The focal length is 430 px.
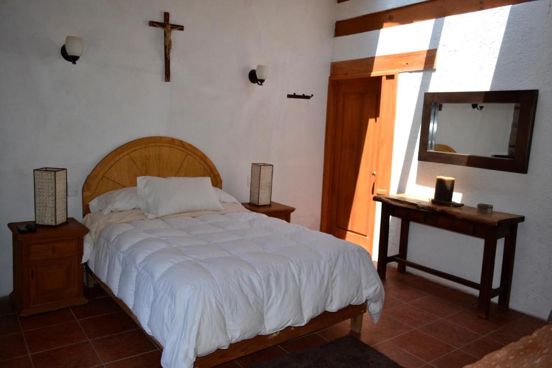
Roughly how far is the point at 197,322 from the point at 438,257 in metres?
2.88

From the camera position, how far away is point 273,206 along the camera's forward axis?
440 centimetres

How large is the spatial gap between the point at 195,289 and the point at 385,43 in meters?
3.53

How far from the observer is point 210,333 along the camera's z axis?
2131mm

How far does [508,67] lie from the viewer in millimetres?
3578

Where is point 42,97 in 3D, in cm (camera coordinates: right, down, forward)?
(-185, -68, 340)

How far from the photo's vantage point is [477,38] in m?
3.76

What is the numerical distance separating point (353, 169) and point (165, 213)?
2.45 metres

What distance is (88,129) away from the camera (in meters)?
3.64

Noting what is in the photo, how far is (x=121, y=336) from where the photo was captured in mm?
2857

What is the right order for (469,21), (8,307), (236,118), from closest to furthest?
(8,307) → (469,21) → (236,118)

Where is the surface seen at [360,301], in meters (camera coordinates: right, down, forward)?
(0.57, 0.80, 2.90)

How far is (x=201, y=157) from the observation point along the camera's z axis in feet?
14.0

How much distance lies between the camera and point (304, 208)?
17.2 feet

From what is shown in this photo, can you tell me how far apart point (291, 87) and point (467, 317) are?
2961mm

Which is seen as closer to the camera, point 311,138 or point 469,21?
point 469,21

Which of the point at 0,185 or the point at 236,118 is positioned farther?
the point at 236,118

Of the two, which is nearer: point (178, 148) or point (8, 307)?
point (8, 307)

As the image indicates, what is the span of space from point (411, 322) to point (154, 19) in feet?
11.1

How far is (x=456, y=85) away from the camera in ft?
12.9

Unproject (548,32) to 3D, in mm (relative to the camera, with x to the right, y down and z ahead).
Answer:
(2119, -1182, 3328)

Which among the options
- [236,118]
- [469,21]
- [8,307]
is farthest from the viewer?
[236,118]

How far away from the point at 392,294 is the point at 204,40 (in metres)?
2.99
